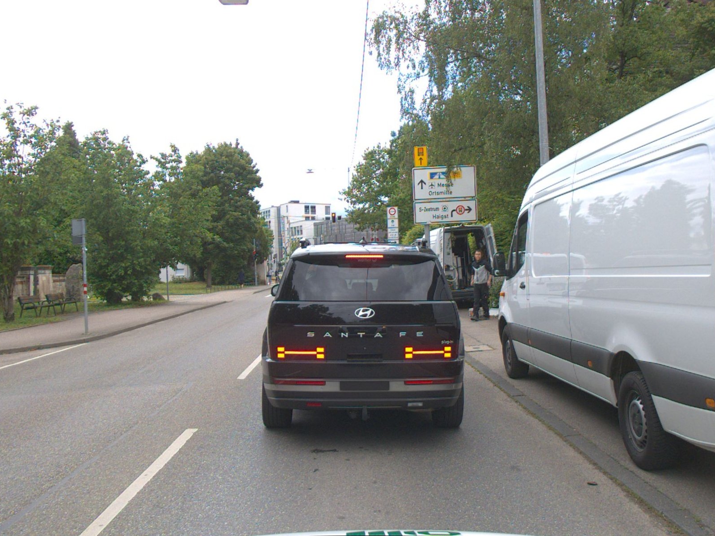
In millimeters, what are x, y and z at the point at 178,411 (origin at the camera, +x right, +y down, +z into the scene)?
(-1893, 1448, 7677)

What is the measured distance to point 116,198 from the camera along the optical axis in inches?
1253

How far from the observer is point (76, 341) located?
1793 cm

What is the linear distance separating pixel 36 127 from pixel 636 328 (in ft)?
69.2

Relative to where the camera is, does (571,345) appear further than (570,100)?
No

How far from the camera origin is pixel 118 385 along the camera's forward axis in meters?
9.89

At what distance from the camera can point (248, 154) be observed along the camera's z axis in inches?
2432

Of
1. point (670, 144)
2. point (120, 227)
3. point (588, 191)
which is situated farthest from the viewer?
point (120, 227)

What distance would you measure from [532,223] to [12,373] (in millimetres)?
9061

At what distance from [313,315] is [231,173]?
190 ft

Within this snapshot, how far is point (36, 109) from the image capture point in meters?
21.5

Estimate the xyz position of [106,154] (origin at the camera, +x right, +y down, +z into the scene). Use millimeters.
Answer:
(-10679, -4607, 30798)

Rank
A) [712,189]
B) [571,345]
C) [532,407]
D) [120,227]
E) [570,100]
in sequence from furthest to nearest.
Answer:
[120,227]
[570,100]
[532,407]
[571,345]
[712,189]

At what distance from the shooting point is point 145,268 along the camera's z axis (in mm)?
33283

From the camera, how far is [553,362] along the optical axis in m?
7.72

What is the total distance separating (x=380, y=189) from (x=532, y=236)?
182ft

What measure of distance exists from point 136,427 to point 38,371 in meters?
6.38

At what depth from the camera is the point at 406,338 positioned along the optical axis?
6017 millimetres

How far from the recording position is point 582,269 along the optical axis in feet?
21.7

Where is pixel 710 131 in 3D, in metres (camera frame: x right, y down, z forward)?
(2.13, -0.79, 4.31)

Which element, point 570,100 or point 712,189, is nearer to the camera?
point 712,189

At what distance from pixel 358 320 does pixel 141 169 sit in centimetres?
2936
